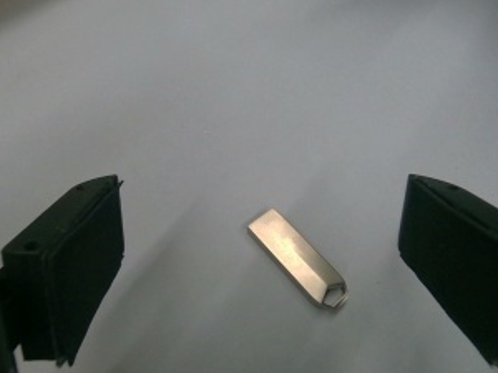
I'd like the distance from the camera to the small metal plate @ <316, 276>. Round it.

Somewhere near 5 in.

